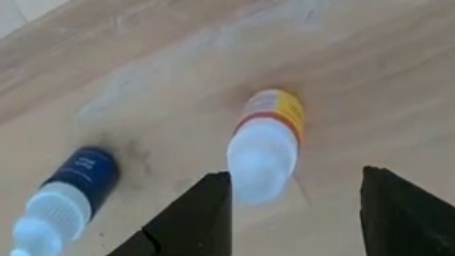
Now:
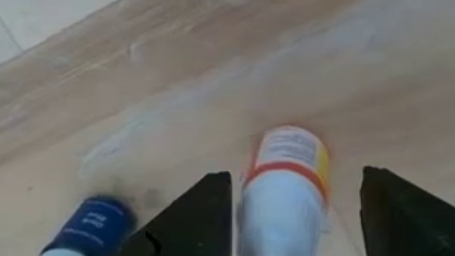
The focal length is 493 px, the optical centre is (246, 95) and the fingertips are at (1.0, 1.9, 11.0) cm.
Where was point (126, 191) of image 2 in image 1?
[112, 142]
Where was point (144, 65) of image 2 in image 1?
[129, 34]
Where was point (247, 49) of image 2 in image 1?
[213, 20]
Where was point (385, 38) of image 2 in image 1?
[323, 12]
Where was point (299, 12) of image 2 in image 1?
out of view
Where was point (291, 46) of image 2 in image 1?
[249, 18]
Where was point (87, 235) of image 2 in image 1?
[78, 173]
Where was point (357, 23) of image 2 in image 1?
out of view
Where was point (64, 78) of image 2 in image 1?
[62, 45]
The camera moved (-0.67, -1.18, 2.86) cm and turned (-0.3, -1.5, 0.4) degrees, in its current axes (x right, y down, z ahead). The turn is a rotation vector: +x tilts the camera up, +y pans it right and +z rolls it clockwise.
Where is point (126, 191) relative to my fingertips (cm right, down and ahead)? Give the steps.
Same point in image 1: (112, 142)
Lens distortion: small
Without the rotation = (112, 142) rotated by (0.3, 1.5, -0.4) degrees = (126, 140)
Parallax in y = 140 − 191 = -51 px
Pixels from centre = 140 − 95 = 45 px
Depth = (focal length × move down − pixels from centre × move ahead) / parallax = (493 × (-1.18) − 45 × 2.86) / (-51) = (-581.74 − 128.7) / (-51) = -710.44 / (-51) = 13.9 cm
Right of the camera = (x − centre x) × depth / focal length = (126 − 246) × 13.9 / 493 = -3.4 cm
Down from the camera = (y − centre y) × depth / focal length = (191 − 95) × 13.9 / 493 = 2.7 cm
Offset = (right, down, depth) − fingertips = (-3.4, 2.7, 13.9) − (1.0, 1.9, 11.0) = (-4.4, 0.8, 2.9) cm
Would closing now pinch that exact spot? no
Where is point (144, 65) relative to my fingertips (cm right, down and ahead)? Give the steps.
Same point in image 1: (129, 34)
Lens distortion: small
Without the rotation = (129, 34) rotated by (0.3, 1.5, -0.4) degrees = (142, 33)
Parallax in y = 33 − 65 = -32 px
Pixels from centre = 33 − 95 = -62 px
Depth = (focal length × move down − pixels from centre × move ahead) / parallax = (493 × (-1.18) − (-62) × 2.86) / (-32) = (-581.74 − (-177.32)) / (-32) = -404.42 / (-32) = 12.6 cm
Right of the camera = (x − centre x) × depth / focal length = (144 − 246) × 12.6 / 493 = -2.6 cm
Down from the camera = (y − centre y) × depth / focal length = (65 − 95) × 12.6 / 493 = -0.8 cm
Offset = (right, down, depth) − fingertips = (-2.6, -0.8, 12.6) − (1.0, 1.9, 11.0) = (-3.6, -2.7, 1.6) cm
Would closing now pinch that exact spot? no
